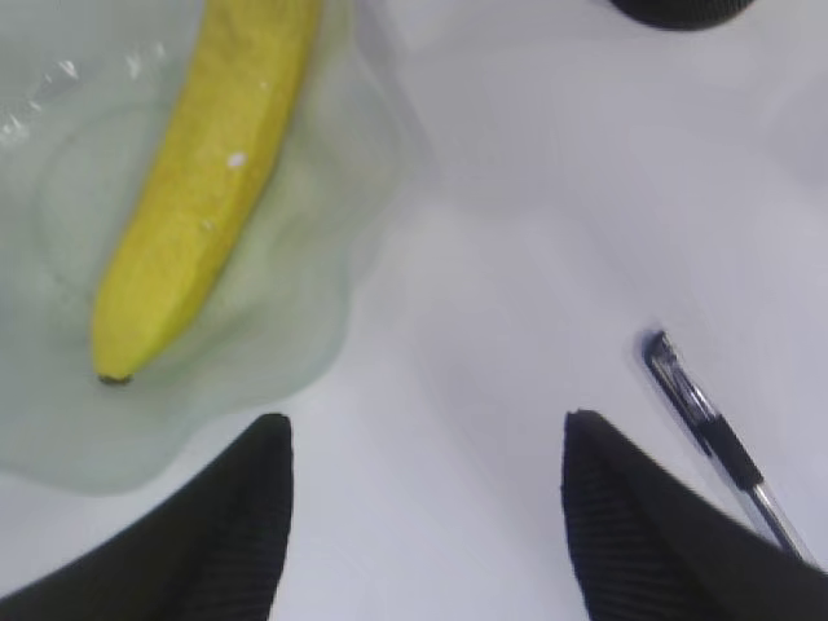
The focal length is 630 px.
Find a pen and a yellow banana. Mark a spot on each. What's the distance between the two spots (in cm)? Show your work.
Pen: at (703, 419), depth ≈ 24.6 cm
Yellow banana: at (225, 132), depth ≈ 22.4 cm
Offset across the image ≈ 20.5 cm
Depth offset = 24.6 − 22.4 = 2.2 cm
Distance = √(offset across the image² + depth offset²) = √(20.5² + 2.2²) = 20.6 cm
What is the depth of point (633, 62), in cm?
27.3
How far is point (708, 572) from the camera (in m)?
0.07
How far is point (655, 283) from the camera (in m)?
0.26
